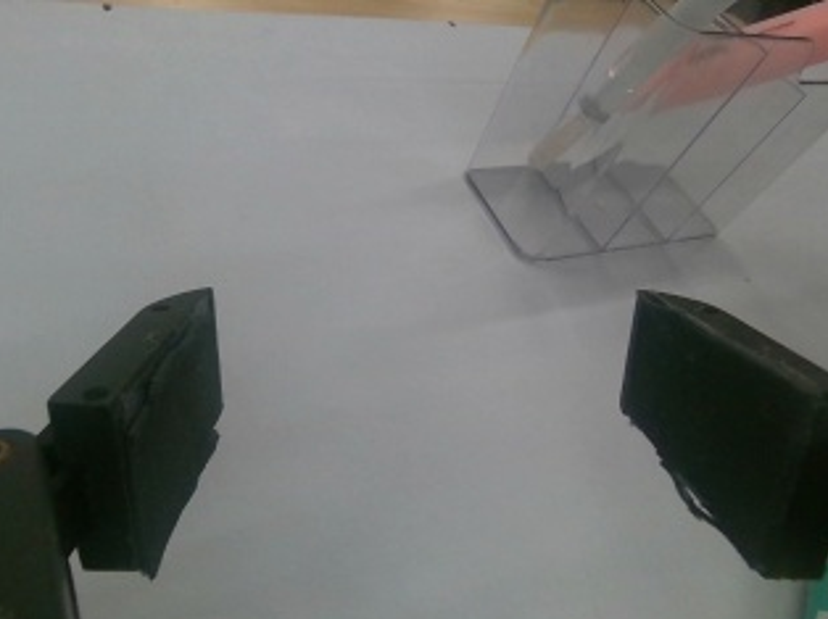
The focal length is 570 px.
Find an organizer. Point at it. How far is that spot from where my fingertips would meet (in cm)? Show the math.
Where the fingertips would meet: at (415, 326), depth ≈ 11.2 cm
Organizer: at (644, 180), depth ≈ 21.6 cm
Forward = object depth - fingertip depth = 21.6 - 11.2 = 10.4 cm
Right of the fingertips ≈ 9.6 cm
Down from the fingertips ≈ -5.4 cm
Total distance = sqrt(forward^2 + right^2 + down^2) = sqrt(10.4^2 + 9.6^2 + (-5.4)^2) = 15.1 cm
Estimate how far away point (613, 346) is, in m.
0.22
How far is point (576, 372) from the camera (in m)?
0.21
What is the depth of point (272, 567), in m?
0.14
